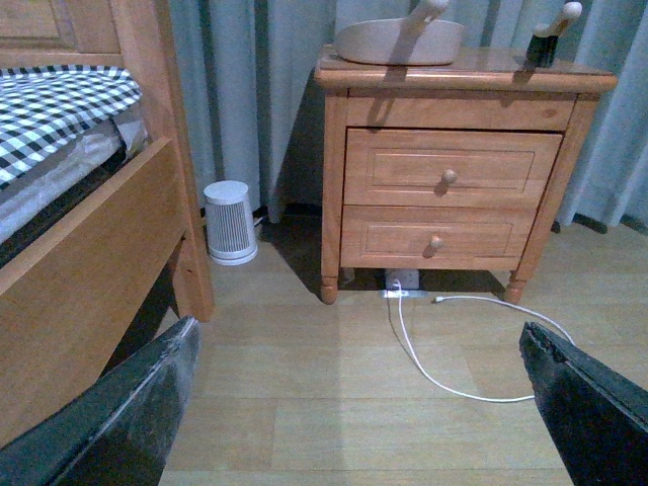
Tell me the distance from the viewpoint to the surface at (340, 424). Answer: about 67.4 centimeters
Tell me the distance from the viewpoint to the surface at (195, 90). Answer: about 96.3 centimeters
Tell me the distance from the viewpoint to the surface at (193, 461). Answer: about 61.2 centimeters
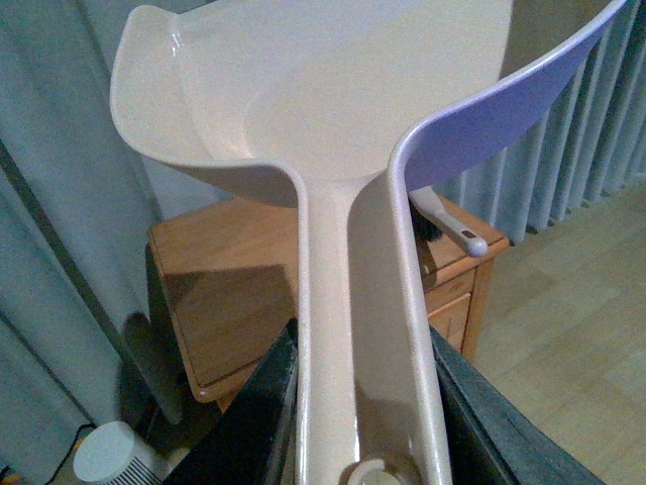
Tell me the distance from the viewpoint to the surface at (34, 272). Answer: about 65.4 centimeters
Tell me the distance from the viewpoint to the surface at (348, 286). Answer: about 10.4 centimeters
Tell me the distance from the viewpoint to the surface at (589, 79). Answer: about 108.7 centimeters
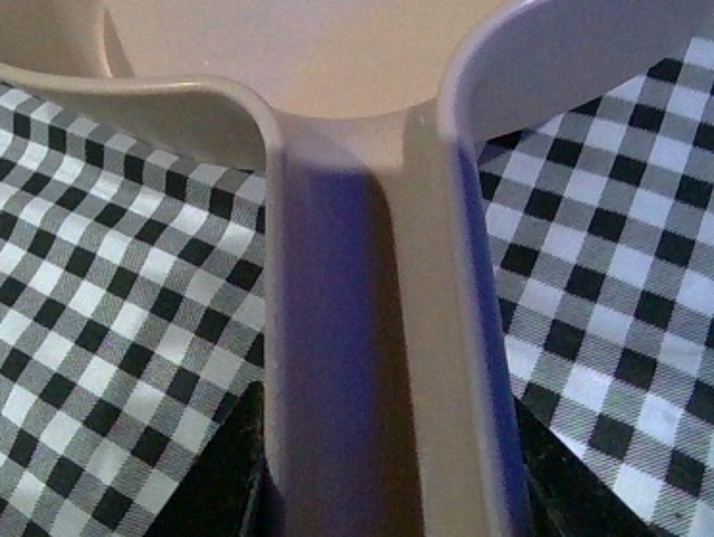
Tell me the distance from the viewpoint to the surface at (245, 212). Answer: about 26.0 centimeters
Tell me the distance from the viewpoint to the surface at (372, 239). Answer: about 11.2 centimeters
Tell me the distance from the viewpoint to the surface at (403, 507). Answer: about 9.5 centimeters
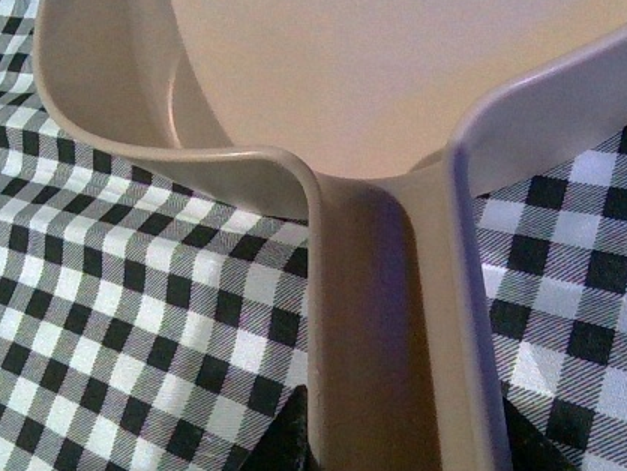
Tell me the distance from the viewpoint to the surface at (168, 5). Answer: about 24.1 centimeters
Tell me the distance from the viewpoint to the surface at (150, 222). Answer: about 21.6 centimeters
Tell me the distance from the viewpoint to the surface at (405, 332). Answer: about 10.1 centimeters
